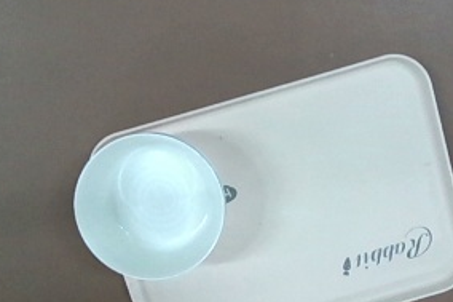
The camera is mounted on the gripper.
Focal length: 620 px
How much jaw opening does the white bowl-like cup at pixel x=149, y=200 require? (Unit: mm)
119 mm
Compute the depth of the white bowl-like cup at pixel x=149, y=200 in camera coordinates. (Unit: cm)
52.9 cm
